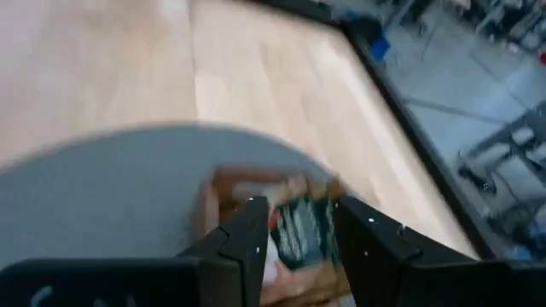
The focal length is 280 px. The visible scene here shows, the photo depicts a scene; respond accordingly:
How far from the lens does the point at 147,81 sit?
27.3 centimetres

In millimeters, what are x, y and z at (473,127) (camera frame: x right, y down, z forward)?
(1926, -274, 2645)

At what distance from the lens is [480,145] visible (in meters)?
2.437

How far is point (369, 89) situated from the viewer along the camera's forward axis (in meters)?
0.458

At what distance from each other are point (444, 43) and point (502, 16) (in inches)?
29.69

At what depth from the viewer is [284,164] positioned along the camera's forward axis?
10.98 inches

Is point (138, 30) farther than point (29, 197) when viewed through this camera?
Yes

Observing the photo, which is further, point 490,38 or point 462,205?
point 490,38

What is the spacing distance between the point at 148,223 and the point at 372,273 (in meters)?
0.167

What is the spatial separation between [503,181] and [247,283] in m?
2.829

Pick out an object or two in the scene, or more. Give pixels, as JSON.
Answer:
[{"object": "dark green tea sachet", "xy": [297, 230]}]

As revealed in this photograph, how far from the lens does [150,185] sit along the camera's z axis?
211 mm

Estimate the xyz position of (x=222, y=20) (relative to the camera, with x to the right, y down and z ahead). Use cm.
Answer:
(-7.5, -19.7, 40.0)

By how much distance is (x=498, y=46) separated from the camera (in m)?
3.773

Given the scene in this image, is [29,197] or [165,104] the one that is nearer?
[29,197]

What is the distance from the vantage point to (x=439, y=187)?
365mm

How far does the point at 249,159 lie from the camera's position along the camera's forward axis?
26.4cm

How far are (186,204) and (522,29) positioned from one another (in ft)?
16.206
